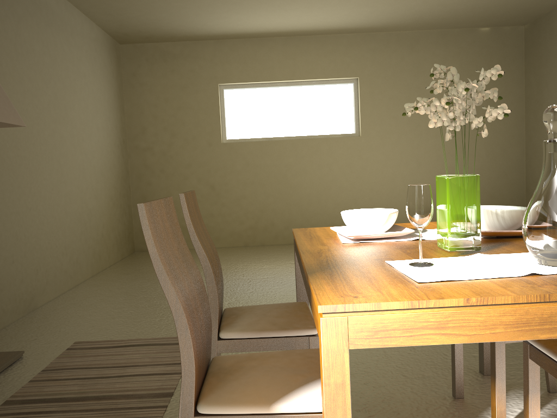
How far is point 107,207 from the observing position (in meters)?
6.05

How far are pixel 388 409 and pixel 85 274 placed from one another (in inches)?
159

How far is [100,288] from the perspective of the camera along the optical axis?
15.8ft

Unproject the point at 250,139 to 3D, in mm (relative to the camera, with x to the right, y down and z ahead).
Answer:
(-412, -1020, 7095)

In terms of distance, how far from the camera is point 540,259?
4.24 feet

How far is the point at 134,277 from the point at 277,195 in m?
2.54

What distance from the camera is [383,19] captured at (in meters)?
6.33

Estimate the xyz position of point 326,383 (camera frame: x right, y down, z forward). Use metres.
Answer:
(0.10, 0.38, 1.06)

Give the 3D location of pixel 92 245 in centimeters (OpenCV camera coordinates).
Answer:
(-211, 42, 547)

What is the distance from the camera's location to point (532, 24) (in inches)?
263

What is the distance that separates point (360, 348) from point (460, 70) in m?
6.80

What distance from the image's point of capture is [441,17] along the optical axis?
636 centimetres

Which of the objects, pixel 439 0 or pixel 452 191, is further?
pixel 439 0

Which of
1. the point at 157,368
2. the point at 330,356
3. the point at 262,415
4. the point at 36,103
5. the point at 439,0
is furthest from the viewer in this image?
the point at 439,0

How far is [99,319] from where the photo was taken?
3.77m

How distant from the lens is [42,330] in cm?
355

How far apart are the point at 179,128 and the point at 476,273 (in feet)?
20.3

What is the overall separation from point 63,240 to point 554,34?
6383mm

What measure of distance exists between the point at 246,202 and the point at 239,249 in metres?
0.70

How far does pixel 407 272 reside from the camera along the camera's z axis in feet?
4.26

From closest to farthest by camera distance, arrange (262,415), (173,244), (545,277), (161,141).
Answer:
(545,277)
(262,415)
(173,244)
(161,141)

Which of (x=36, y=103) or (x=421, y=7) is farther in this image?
(x=421, y=7)

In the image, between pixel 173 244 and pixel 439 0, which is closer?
pixel 173 244
